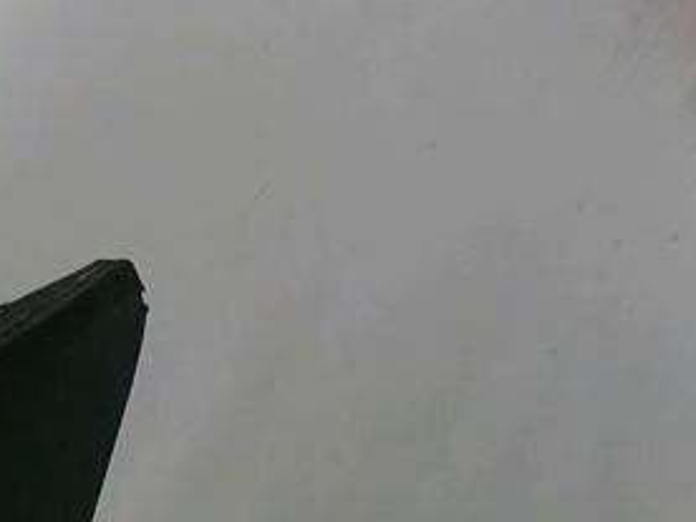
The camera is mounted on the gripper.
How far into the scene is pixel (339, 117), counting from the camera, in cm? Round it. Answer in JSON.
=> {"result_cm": 40}
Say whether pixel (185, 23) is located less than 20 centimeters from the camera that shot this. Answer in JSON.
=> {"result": false}
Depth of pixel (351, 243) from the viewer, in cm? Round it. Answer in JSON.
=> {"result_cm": 39}
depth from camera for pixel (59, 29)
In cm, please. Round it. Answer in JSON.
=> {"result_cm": 51}
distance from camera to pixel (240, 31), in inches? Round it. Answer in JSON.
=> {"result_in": 17}
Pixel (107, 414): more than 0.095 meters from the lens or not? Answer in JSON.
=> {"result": true}
